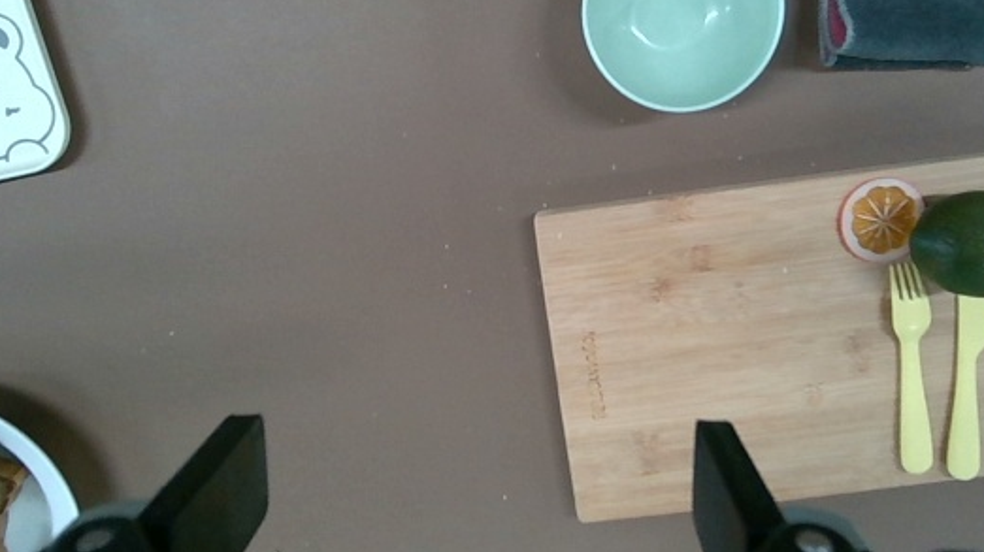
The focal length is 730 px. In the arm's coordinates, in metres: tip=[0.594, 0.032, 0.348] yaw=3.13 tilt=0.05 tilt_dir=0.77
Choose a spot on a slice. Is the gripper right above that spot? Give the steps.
Slice: at (879, 211)
Going straight down, the gripper lands at: (533, 181)
Offset right in the image ≈ 0.233 m
Offset up in the image ≈ -0.018 m
Image right, in the arm's axes = (cos(yaw), sin(yaw)) = (cos(3.13), sin(3.13)) = (-1.000, 0.012)
Image up, in the arm's axes = (-sin(yaw), cos(yaw)) = (-0.012, -1.000)
Move = offset right · image right + offset up · image up = 0.233 · (-1.000, 0.012) + (-0.018) · (-0.012, -1.000) = (-0.233, 0.021) m
New position = tip + move = (0.594, 0.032) + (-0.233, 0.021) = (0.361, 0.053) m
Distance to move = √((-0.233)² + 0.021²) = 0.234 m
Lined up (within 0.02 m)? 0.234 ≥ 0.02, so no
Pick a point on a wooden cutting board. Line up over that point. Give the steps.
Wooden cutting board: at (715, 306)
Going straight down, the gripper lands at: (533, 181)
Offset right in the image ≈ 0.127 m
Offset up in the image ≈ -0.087 m
Image right, in the arm's axes = (cos(yaw), sin(yaw)) = (cos(3.13), sin(3.13)) = (-1.000, 0.012)
Image up, in the arm's axes = (-sin(yaw), cos(yaw)) = (-0.012, -1.000)
Move = offset right · image right + offset up · image up = 0.127 · (-1.000, 0.012) + (-0.087) · (-0.012, -1.000) = (-0.126, 0.089) m
New position = tip + move = (0.594, 0.032) + (-0.126, 0.089) = (0.468, 0.121) m
Distance to move = √((-0.126)² + 0.089²) = 0.154 m
Lined up before moving (within 0.02 m)? 0.154 ≥ 0.02, so no
